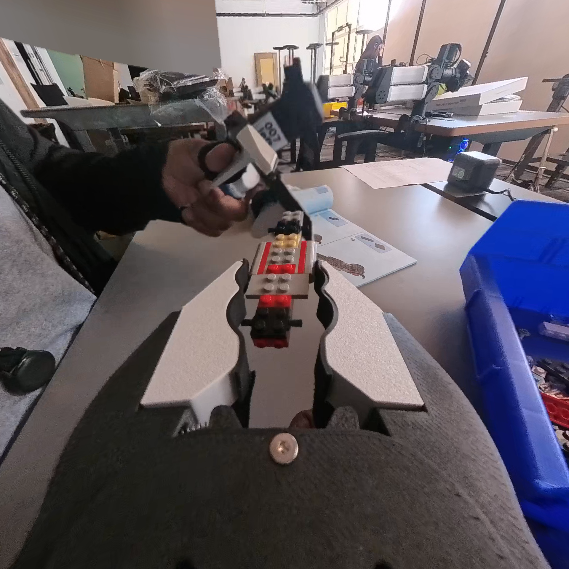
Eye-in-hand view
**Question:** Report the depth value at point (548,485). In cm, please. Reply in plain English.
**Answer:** The distance from the camera to point (548,485) comes out to 9.9 cm.

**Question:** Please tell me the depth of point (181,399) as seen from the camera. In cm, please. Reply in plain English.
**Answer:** The distance from the camera to point (181,399) comes out to 6.3 cm.

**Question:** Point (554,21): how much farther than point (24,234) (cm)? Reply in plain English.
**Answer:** Compared with point (24,234), point (554,21) is farther from the lens by 240.5 cm.

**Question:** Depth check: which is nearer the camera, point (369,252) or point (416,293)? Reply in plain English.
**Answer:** When point (369,252) and point (416,293) are compared by distance to the camera, the closer is point (416,293).

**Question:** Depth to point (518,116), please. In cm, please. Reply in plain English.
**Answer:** Seen from the camera, point (518,116) lies at a depth of 115.8 cm.

